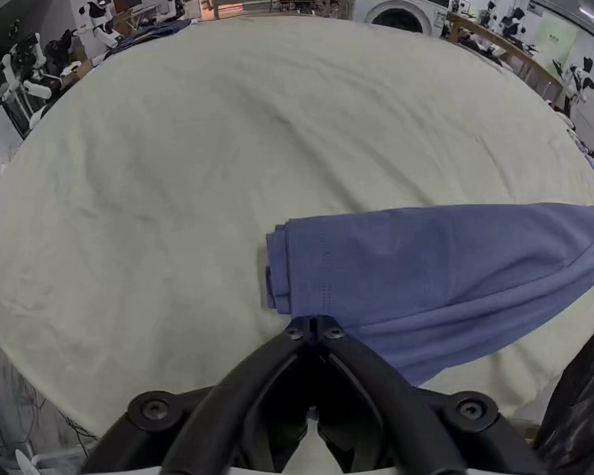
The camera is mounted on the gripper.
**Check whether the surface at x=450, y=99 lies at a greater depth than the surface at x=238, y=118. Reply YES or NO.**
YES

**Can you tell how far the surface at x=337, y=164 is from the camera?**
The depth of the surface at x=337, y=164 is 0.170 m.

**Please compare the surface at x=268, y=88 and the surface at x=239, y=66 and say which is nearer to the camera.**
From the camera's viewpoint, the closer of the surface at x=268, y=88 and the surface at x=239, y=66 is the surface at x=268, y=88.

